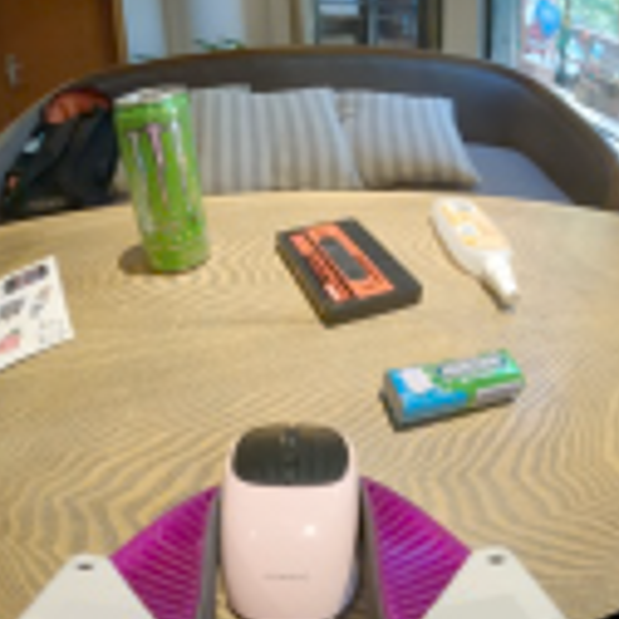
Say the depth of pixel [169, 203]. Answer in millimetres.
316 millimetres.
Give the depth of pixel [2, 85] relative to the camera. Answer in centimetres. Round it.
211 centimetres.
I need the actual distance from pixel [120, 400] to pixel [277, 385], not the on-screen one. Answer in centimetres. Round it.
10 centimetres.
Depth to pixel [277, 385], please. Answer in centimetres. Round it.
26 centimetres.
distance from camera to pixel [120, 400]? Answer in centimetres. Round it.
25 centimetres.
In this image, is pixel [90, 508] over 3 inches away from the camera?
Yes.
